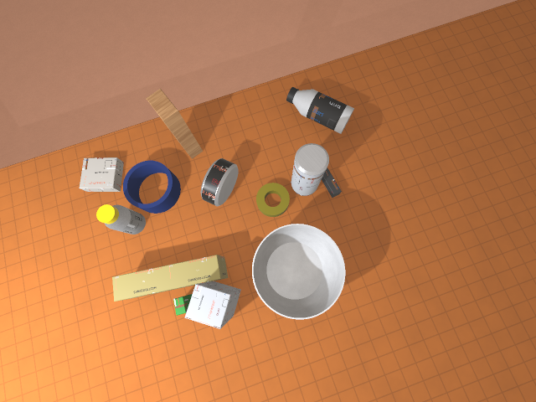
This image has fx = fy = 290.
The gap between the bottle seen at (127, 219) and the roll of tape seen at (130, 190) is 0.9 centimeters.
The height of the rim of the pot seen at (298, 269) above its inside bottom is 10.1 centimeters.
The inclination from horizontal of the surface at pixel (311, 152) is 0 deg.
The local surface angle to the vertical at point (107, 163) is 90 deg.
